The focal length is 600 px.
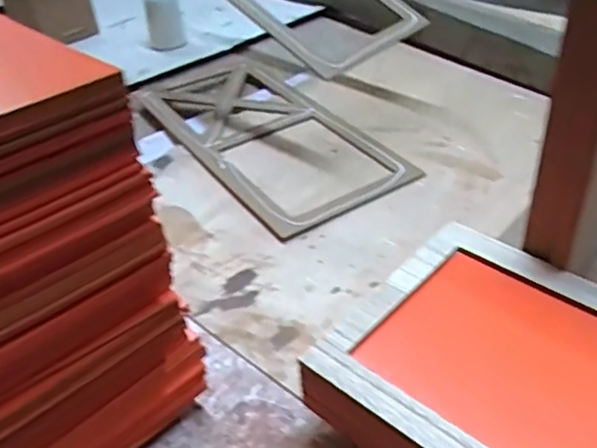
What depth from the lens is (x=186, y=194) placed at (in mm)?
688

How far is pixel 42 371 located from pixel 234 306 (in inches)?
9.04

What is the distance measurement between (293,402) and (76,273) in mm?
220

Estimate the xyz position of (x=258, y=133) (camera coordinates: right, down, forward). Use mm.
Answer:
(-52, -119, 793)

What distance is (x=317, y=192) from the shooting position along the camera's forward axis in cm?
70.1

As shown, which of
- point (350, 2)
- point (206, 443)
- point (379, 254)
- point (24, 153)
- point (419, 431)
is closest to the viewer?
point (24, 153)

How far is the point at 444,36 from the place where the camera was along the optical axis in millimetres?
891

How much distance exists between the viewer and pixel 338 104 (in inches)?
34.35

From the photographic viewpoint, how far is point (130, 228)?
1.087ft

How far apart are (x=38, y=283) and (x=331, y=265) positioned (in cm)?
32.6

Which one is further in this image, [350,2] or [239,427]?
[350,2]

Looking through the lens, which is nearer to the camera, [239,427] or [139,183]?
[139,183]

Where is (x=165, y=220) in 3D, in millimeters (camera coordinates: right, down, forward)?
(-143, -4, 649)

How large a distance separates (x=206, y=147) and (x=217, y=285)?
0.255m

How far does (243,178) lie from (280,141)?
9.0 cm

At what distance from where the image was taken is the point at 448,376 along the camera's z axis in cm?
51.7

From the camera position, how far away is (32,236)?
0.974ft

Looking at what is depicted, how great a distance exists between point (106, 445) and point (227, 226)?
0.950 ft

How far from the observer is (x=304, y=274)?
578mm

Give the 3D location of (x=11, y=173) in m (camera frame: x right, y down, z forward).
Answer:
(-0.132, -0.023, 0.277)

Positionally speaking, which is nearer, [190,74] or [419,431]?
[419,431]

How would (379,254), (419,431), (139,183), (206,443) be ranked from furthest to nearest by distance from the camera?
(379,254)
(206,443)
(419,431)
(139,183)

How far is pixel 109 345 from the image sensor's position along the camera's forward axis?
1.195 ft
